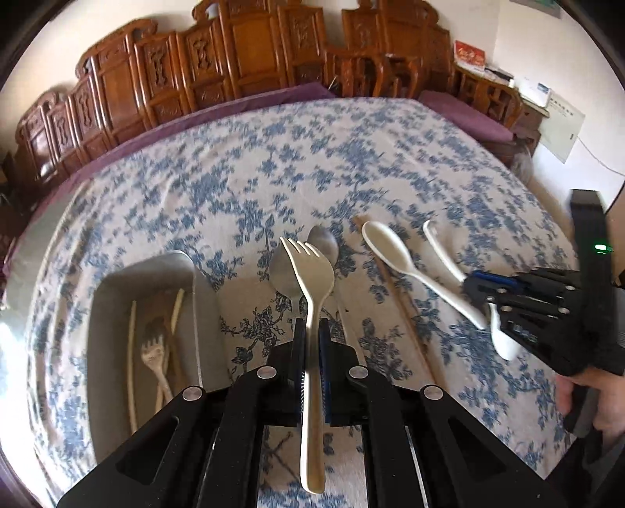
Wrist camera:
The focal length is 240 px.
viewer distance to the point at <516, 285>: 157 millimeters
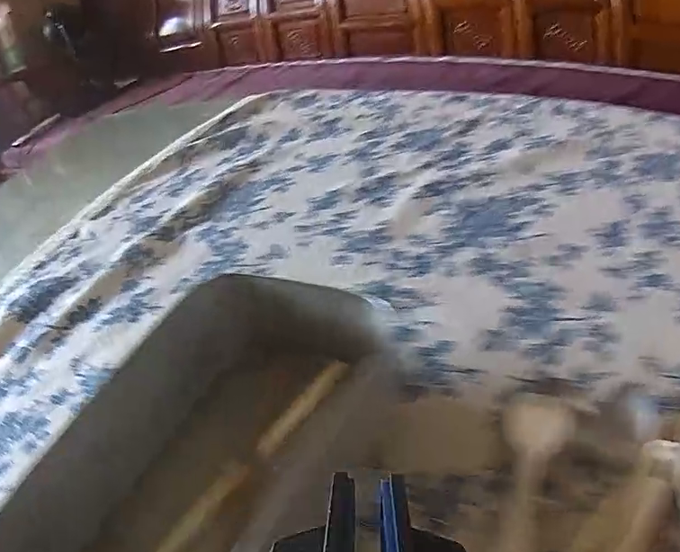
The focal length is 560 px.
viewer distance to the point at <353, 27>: 1351 millimeters
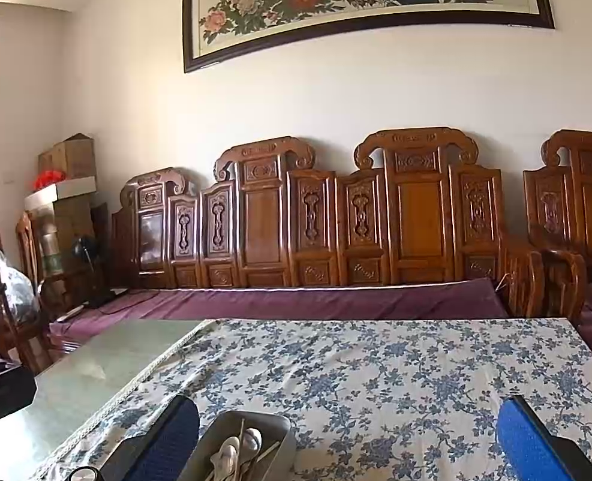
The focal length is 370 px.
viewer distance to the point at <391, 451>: 443 millimeters
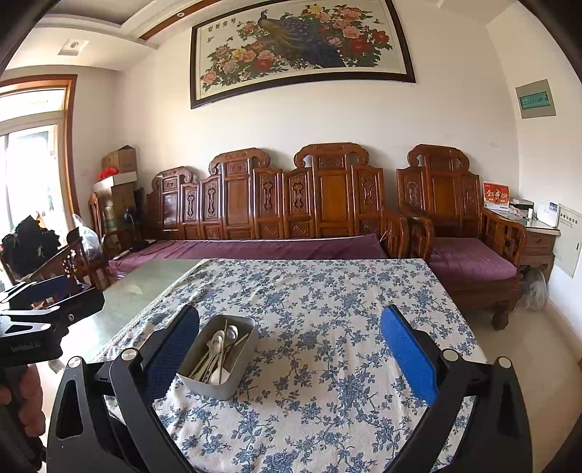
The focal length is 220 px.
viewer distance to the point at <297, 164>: 1514 millimeters
